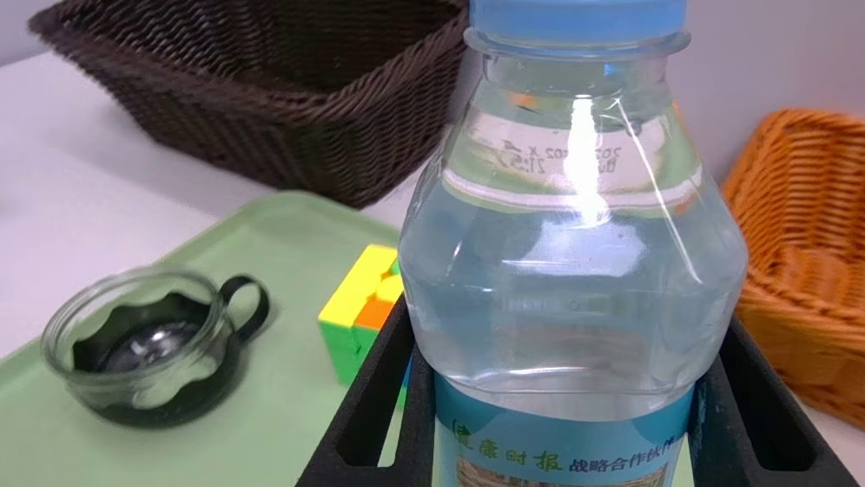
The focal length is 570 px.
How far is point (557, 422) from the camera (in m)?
0.09
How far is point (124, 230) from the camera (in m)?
0.40
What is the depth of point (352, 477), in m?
0.07
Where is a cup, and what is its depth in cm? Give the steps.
Position in the image: (141, 344)
Opposite edges: (144, 427), (162, 266)
Size in the image = √((162 - 144)² + (427 - 266)²) = 162 px
Physical size ≈ 8.3 cm
Depth = focal length × physical size / size in the image = 570 × 8.3 / 162 = 29.2 cm
